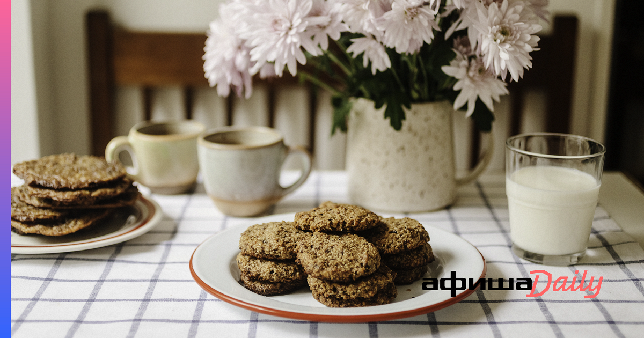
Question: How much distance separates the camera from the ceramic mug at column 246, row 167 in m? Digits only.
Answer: 0.700

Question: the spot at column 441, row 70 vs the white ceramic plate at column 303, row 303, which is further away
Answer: spot at column 441, row 70

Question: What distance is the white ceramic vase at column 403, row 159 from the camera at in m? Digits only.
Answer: 0.716

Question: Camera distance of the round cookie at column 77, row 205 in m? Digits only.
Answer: 0.644

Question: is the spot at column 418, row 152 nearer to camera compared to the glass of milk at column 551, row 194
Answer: no

